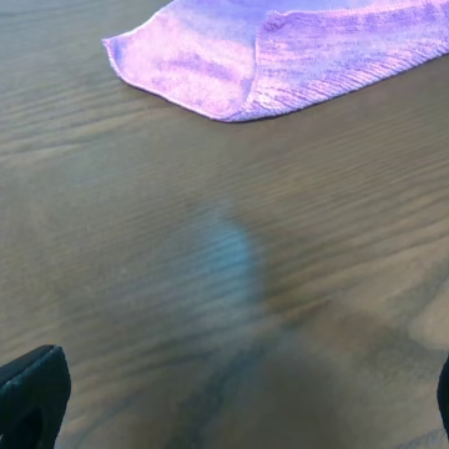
**Question:** Is the cloth near (245, 60) still farther away than 0.2 m along the line the tool tip is pointing? True or false?
**Answer:** True.

**Question:** To aim the TCP right at the cloth near (245, 60), is that up or down in the image? Use a full sentence.
**Answer:** To point straight at the cloth near (245, 60), the robot's hand shifts in its camera picture up.

